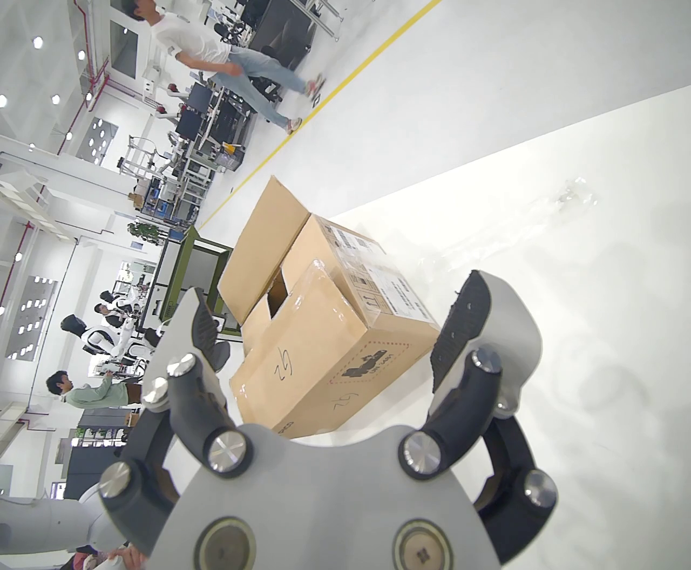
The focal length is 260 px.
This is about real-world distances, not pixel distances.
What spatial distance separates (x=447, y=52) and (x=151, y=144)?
5978 millimetres

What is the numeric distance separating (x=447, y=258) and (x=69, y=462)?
21.617ft

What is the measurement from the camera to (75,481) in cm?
367.6

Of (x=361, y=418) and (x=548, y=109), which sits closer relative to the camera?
(x=361, y=418)

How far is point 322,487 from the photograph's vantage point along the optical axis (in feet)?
0.169

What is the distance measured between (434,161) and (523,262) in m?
1.082

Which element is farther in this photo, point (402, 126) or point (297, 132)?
point (297, 132)

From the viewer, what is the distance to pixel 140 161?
504.6 centimetres

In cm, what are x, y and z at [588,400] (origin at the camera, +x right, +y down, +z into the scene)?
(25.5, 12.8, 23.4)

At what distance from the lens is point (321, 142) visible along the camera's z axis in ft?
7.208

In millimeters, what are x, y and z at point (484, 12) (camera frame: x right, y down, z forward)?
(759, -1328, 1166)

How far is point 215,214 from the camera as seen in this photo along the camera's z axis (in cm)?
448.0

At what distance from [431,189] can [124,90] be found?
24.741 feet

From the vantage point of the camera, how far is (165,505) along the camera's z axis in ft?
0.181

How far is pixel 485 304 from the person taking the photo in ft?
0.271

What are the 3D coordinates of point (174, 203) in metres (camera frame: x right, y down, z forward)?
(-3.241, -1.404, 5.049)

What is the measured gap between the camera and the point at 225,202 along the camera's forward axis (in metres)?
4.184

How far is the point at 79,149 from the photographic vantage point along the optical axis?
484.6 centimetres

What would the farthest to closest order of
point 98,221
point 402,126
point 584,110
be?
point 98,221 → point 402,126 → point 584,110

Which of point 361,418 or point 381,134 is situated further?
point 381,134

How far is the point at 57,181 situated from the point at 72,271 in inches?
72.16

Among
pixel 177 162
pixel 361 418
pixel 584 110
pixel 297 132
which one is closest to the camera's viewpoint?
pixel 361 418

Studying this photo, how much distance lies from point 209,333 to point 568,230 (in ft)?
1.239
